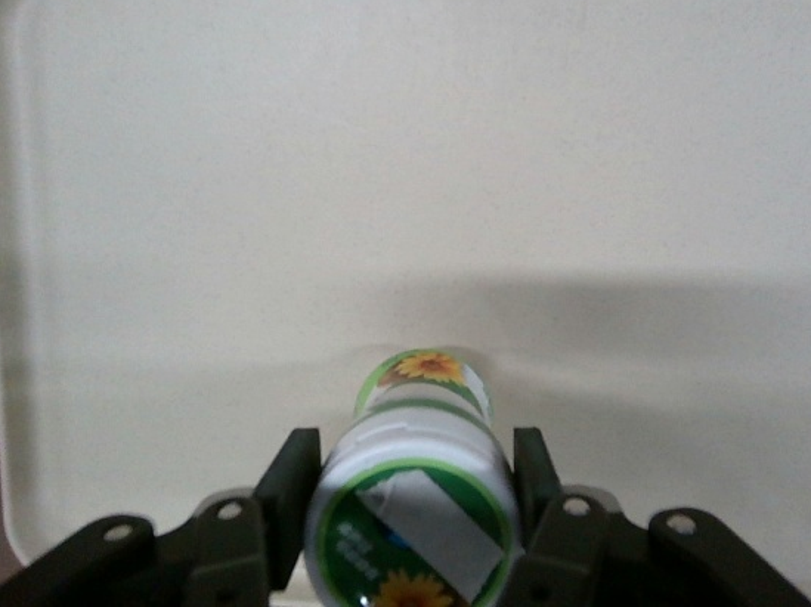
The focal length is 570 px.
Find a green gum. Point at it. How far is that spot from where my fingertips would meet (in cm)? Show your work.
Where the fingertips would meet: at (418, 449), depth ≈ 15.5 cm
Green gum: at (411, 504), depth ≈ 13.2 cm
Forward = object depth - fingertip depth = 13.2 - 15.5 = -2.3 cm
Right of the fingertips ≈ 0.0 cm
Down from the fingertips ≈ 0.5 cm
Distance = √(forward² + right² + down²) = √((-2.3)² + 0.0² + 0.5²) = 2.4 cm
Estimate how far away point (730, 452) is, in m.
0.237
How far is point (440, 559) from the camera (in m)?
0.133
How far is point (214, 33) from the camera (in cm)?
22.2
